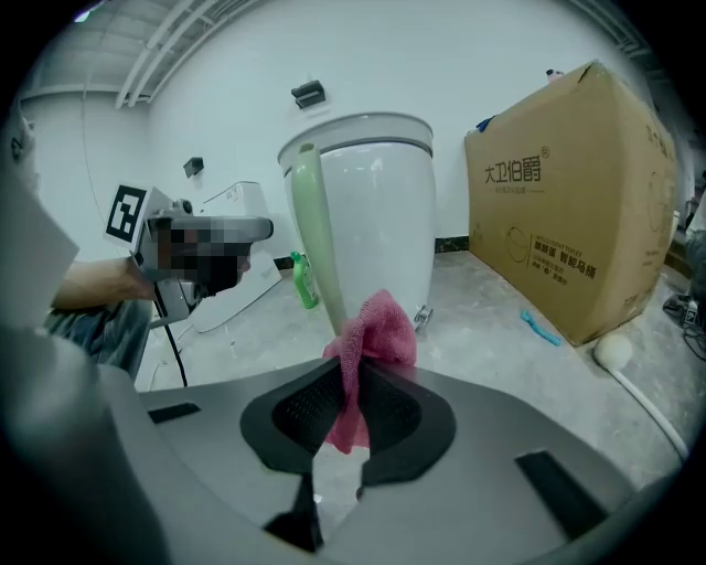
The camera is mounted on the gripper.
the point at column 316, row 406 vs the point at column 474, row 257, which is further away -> The point at column 474, row 257.
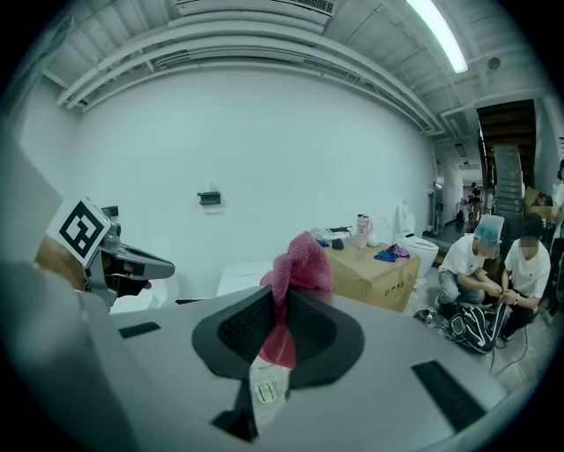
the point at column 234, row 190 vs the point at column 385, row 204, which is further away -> The point at column 385, row 204.
